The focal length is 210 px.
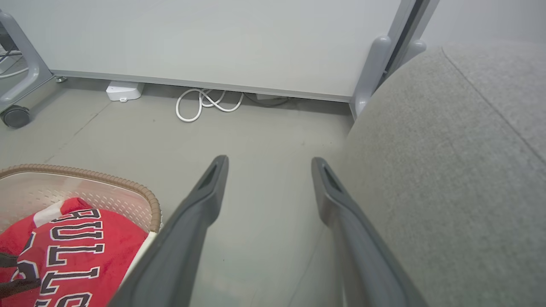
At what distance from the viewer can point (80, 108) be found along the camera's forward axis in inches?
24.25

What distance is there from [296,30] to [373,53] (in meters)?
0.190

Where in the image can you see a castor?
(15, 116)

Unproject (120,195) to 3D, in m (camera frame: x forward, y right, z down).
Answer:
(0.299, -0.221, 0.065)

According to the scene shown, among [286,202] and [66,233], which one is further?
[286,202]

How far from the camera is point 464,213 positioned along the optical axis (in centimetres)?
11.2

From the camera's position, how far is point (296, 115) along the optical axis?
641 mm

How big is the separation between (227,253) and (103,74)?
0.636 m

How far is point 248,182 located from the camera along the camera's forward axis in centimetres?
47.7

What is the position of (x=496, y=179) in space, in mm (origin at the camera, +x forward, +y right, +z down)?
(105, 121, 15)

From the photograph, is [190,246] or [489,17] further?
[489,17]

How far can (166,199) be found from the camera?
43.7 cm

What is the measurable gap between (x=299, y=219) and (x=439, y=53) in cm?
34.5

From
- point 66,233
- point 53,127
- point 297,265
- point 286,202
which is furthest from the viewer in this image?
point 53,127

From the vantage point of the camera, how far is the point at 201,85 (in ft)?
1.973

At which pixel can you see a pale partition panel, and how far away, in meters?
(213, 39), 0.500 meters

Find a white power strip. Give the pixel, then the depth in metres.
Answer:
(124, 90), 0.636 metres

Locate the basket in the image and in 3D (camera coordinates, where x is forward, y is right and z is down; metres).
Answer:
(140,192), at (0.277, -0.175, 0.055)

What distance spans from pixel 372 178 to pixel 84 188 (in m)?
0.397

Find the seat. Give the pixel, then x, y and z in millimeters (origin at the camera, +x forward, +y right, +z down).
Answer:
(448, 149), at (136, 119, -1)

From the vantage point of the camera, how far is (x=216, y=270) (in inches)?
14.08

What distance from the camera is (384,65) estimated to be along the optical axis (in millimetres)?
504
